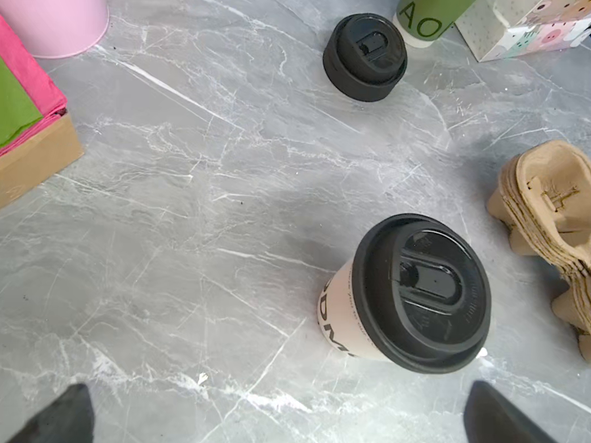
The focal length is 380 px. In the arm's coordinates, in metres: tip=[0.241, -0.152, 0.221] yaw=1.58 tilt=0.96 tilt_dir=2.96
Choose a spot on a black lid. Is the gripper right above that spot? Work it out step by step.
Black lid: at (364, 57)
Where the gripper would land: (202, 399)
Error right in the image: about 0.136 m
Error up in the image: about 0.289 m
Image right, in the arm's axes = (cos(yaw), sin(yaw)) = (cos(1.58), sin(1.58)) = (-0.009, 1.000)
Image up, in the arm's axes = (-sin(yaw), cos(yaw)) = (-1.000, -0.009)
Move = error right * image right + error up * image up = 0.136 * (-0.009, 1.000) + 0.289 * (-1.000, -0.009) = (-0.290, 0.133) m
New position = tip + move = (0.241, -0.152) + (-0.290, 0.133) = (-0.049, -0.019) m
Distance to move = sqrt((-0.290)^2 + 0.133^2) = 0.319 m
Lined up (within 0.02 m)? 0.319 >= 0.02, so no
